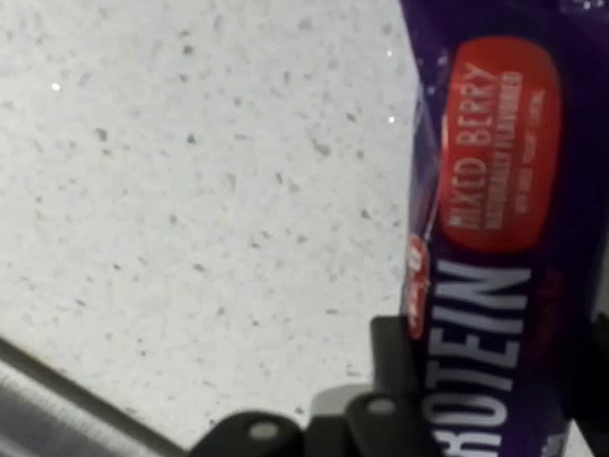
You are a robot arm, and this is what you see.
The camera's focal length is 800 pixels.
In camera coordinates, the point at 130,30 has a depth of 181 mm.
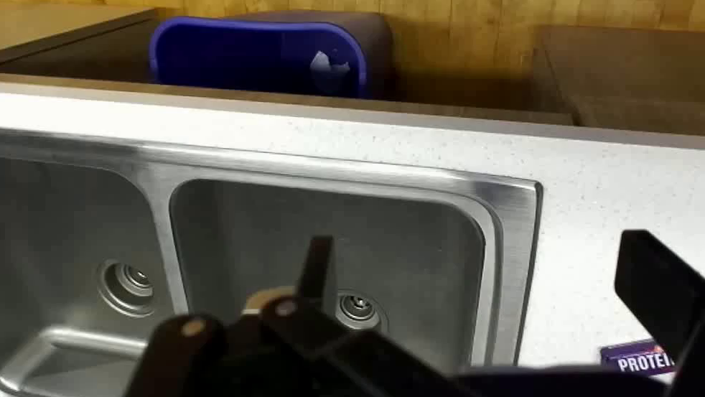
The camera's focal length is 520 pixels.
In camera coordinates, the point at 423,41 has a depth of 1274 mm.
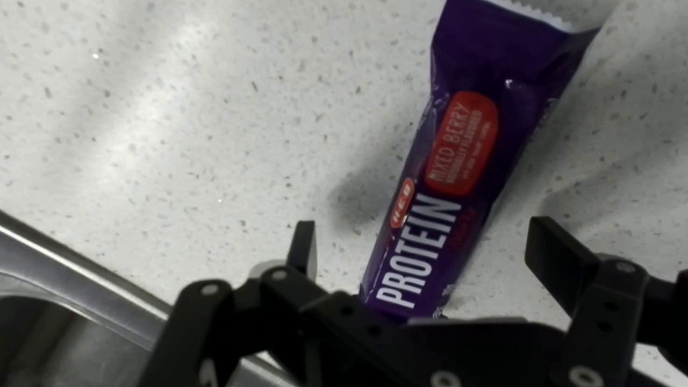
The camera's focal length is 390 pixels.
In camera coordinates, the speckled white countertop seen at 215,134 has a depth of 160 mm.
